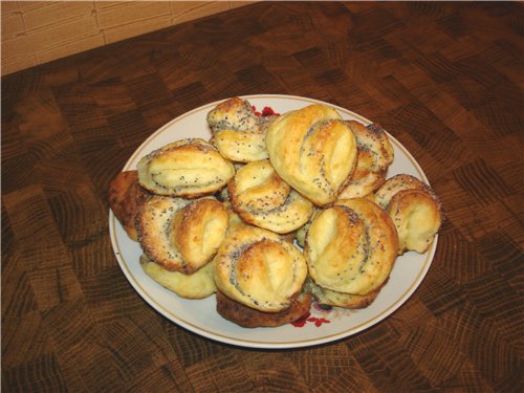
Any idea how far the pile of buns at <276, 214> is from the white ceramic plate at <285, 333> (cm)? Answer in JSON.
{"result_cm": 9.1}
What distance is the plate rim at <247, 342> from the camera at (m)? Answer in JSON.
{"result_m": 0.605}
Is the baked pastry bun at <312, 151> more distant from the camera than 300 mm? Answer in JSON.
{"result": true}
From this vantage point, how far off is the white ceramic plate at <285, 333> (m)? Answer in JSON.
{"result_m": 0.614}
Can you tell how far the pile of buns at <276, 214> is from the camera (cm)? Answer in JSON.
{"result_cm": 61.3}
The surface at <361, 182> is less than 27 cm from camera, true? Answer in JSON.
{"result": false}
